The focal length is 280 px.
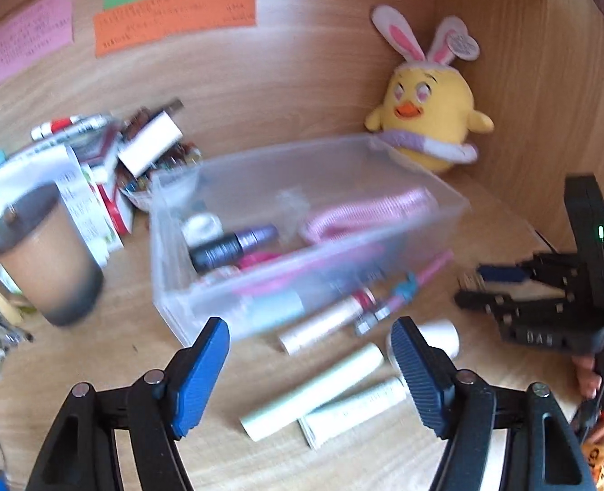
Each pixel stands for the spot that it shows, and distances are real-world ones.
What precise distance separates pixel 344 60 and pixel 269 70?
0.12m

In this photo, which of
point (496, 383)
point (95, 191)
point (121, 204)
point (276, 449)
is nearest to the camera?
point (276, 449)

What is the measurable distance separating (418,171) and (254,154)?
169mm

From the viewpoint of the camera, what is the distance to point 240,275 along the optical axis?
0.496 ft

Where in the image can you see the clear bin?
(203, 319)

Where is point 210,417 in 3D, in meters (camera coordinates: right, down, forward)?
(-0.063, 0.117, 0.156)

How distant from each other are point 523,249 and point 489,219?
0.217 ft

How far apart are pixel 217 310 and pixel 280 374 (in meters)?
0.07

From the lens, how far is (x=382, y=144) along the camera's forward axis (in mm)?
301

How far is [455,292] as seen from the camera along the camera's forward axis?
235 mm

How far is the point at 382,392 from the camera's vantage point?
6.26 inches

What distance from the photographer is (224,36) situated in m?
0.27

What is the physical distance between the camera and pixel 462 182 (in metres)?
0.40

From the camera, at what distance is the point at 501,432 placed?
13.3 cm

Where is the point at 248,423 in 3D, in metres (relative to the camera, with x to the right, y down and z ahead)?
(-0.034, 0.109, 0.143)

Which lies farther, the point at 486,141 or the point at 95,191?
the point at 486,141

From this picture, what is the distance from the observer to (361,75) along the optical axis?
38.2 cm

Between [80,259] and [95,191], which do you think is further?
[95,191]
